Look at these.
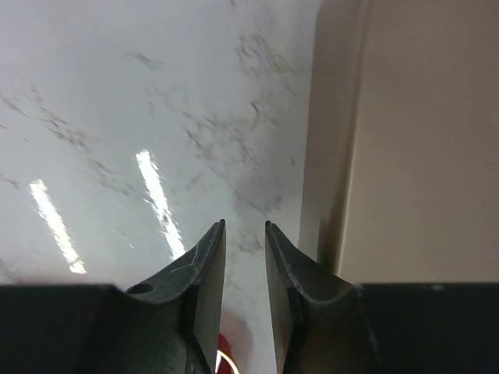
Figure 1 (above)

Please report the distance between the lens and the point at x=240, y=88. Estimated at 15.1 centimetres.
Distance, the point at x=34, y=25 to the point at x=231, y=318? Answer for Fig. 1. 19.2 centimetres
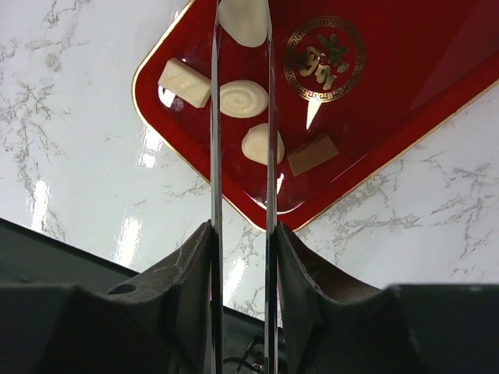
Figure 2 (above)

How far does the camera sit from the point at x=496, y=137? That's 21.7 centimetres.
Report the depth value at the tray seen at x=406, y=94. It's roughly 21.0 centimetres from the lens.
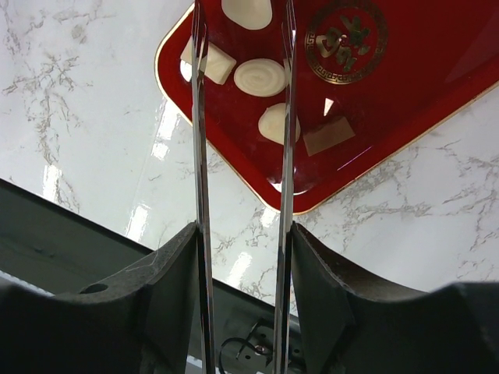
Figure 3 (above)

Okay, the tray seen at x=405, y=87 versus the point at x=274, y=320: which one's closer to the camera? The tray seen at x=405, y=87, it seems.
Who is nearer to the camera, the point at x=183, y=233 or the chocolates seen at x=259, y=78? It's the point at x=183, y=233.
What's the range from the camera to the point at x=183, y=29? Depth: 20.9 centimetres.
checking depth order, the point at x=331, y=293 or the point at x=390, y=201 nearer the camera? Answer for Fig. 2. The point at x=331, y=293.
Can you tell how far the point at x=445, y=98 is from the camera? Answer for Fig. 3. The camera is 21.0 centimetres from the point at x=445, y=98.
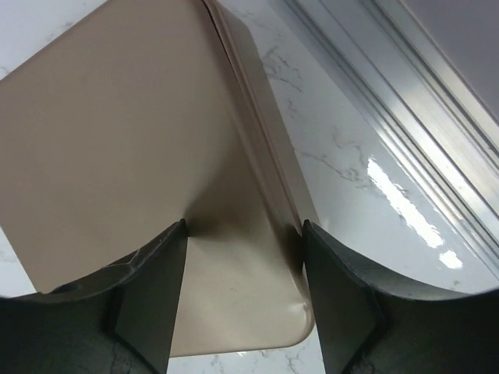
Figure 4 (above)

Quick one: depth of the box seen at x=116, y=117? 14.0 centimetres or so.
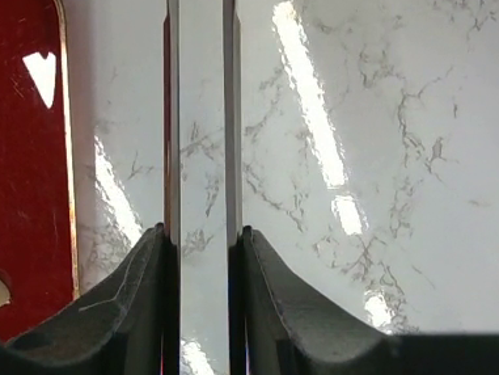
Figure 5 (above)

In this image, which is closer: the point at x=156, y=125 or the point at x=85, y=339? The point at x=85, y=339, it seems.
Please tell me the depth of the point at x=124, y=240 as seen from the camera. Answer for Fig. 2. The point at x=124, y=240 sits about 29.2 centimetres away.
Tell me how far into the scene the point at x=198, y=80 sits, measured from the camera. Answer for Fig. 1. Roughly 15.0 centimetres from the viewpoint.
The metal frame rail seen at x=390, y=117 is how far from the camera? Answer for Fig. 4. The metal frame rail seen at x=390, y=117 sits about 18.1 centimetres away.
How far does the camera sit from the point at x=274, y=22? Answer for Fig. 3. It's roughly 21.1 centimetres from the lens.
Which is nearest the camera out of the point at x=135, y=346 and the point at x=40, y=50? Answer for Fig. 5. The point at x=135, y=346 is in front.
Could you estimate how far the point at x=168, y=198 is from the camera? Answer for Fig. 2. 26.8 centimetres.
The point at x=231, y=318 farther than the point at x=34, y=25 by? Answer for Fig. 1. Looks like 5.1 centimetres.
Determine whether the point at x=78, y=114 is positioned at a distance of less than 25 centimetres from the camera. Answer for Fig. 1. yes
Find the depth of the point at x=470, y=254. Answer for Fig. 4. Around 18.6 centimetres.
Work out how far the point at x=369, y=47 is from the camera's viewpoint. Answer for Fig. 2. It's roughly 20.2 centimetres from the lens.
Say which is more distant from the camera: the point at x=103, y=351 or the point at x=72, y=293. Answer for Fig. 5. That would be the point at x=72, y=293.
